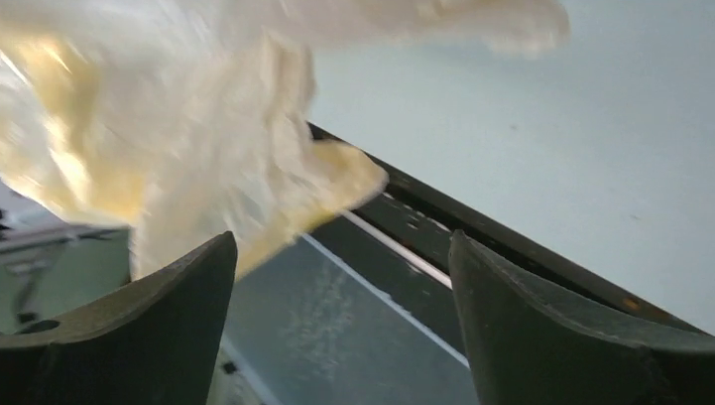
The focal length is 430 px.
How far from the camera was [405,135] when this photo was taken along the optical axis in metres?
0.466

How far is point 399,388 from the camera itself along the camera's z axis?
1.738 ft

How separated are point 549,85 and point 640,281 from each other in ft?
0.548

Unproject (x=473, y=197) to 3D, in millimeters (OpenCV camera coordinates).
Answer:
(112, -6, 419)

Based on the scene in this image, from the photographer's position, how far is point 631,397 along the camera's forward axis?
0.188 feet

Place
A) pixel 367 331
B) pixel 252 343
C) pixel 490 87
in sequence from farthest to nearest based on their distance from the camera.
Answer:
pixel 252 343
pixel 367 331
pixel 490 87

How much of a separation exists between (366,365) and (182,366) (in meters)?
0.503

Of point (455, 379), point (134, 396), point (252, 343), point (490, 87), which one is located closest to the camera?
point (134, 396)

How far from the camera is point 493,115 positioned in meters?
0.390

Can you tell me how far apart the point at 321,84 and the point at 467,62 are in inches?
8.28

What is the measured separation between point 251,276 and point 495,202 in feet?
1.586

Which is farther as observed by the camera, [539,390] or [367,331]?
[367,331]

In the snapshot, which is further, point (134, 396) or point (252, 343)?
point (252, 343)

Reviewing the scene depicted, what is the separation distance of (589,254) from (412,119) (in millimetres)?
212

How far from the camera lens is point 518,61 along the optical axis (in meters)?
0.365

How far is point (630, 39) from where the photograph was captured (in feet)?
1.004

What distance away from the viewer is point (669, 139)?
0.300m

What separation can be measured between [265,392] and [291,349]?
0.148 metres

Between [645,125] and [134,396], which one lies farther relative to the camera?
[645,125]

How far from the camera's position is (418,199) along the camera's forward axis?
46.7 cm

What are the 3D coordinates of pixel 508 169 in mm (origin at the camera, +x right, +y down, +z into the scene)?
(136, -30, 389)

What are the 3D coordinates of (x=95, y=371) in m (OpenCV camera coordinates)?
(-0.040, 0.026, 0.064)

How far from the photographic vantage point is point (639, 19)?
300mm
